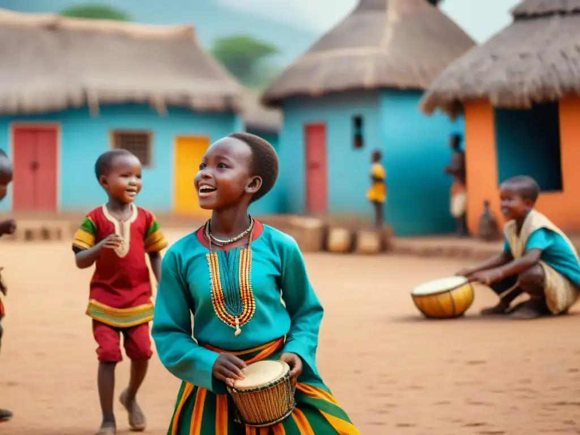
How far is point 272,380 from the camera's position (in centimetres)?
235

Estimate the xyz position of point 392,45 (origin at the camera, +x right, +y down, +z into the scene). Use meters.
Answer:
(2.02, -3.41, 17.16)

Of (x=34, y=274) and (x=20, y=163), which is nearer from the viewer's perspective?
(x=34, y=274)

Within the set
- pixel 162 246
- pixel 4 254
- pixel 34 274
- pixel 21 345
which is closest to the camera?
pixel 162 246

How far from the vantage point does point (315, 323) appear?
2639mm

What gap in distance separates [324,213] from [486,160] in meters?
4.58

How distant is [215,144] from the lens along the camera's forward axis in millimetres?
2648

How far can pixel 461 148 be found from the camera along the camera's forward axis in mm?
17938

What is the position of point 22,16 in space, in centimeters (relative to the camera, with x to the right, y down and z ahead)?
(-652, -490, 2111)

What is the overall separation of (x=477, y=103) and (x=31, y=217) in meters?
9.99

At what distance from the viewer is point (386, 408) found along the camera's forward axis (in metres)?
4.32

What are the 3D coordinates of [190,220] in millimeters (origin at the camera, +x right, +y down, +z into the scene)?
(-2233, 57, 19469)

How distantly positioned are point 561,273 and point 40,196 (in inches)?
574

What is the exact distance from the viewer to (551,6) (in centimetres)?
1399

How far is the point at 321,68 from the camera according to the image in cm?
1731

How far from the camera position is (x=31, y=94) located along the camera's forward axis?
18703mm

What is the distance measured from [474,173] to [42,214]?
9.63 meters

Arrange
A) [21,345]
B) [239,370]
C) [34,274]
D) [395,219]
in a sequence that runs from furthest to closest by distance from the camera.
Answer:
[395,219] → [34,274] → [21,345] → [239,370]

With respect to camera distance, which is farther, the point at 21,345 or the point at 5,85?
the point at 5,85

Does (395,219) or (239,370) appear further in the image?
(395,219)

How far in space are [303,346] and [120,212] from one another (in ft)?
5.89

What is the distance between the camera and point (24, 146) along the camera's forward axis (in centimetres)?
1917

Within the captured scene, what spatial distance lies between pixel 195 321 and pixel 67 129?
57.4 feet
